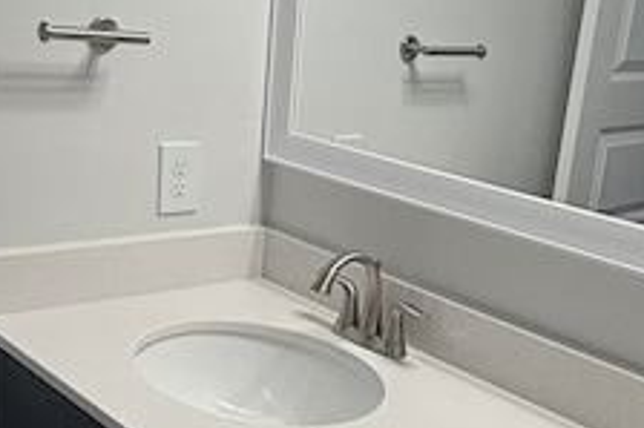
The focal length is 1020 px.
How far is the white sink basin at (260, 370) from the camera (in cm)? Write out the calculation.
Opposite edges: (136, 354), (384, 394)
True span ≈ 40.1 cm
Apparent span = √((384 - 136)² + (394 - 354)²) = 251 px
Distance from the camera = focal length · true span / apparent span = 1020 · 40.1 / 251 = 163.0 cm
